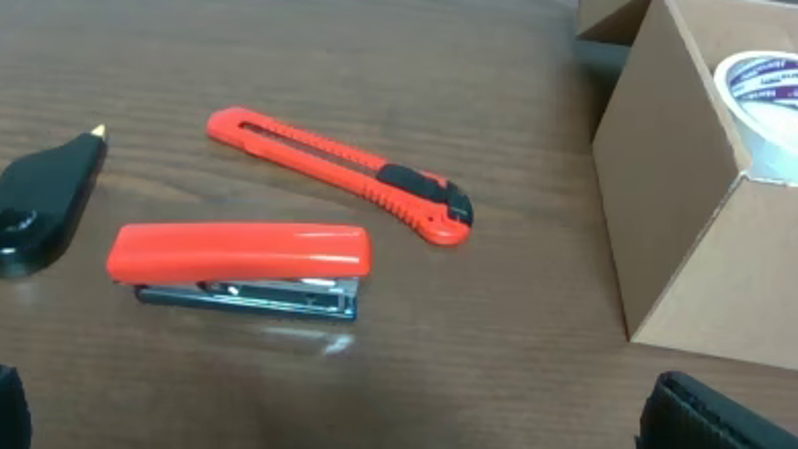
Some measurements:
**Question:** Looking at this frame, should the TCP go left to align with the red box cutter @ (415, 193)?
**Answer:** nope

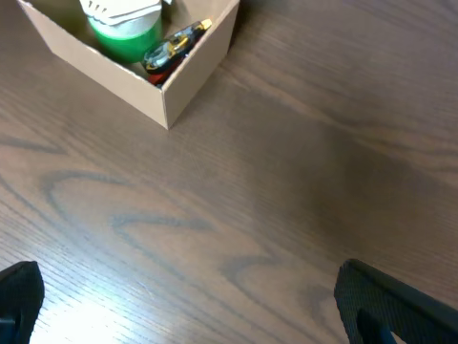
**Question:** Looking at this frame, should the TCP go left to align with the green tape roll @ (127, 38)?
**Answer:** yep

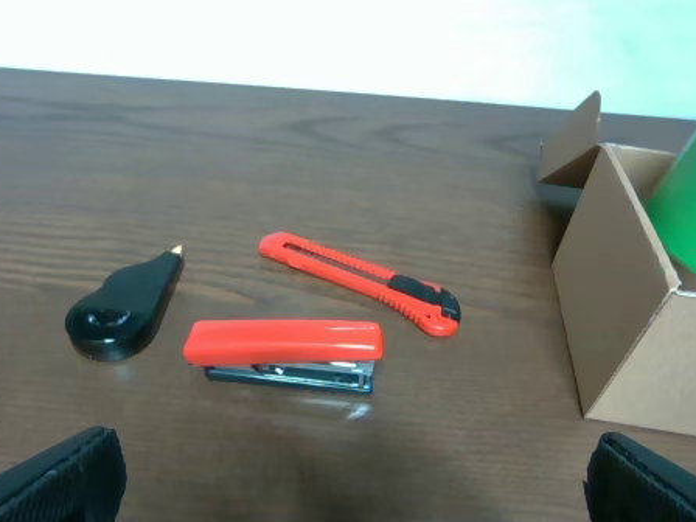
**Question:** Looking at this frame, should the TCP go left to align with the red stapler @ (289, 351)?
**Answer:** yep

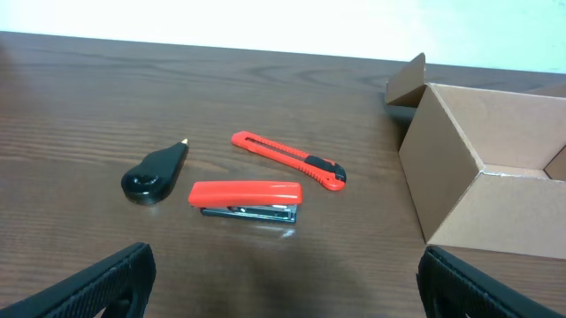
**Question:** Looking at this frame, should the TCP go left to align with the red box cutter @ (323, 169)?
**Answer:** nope

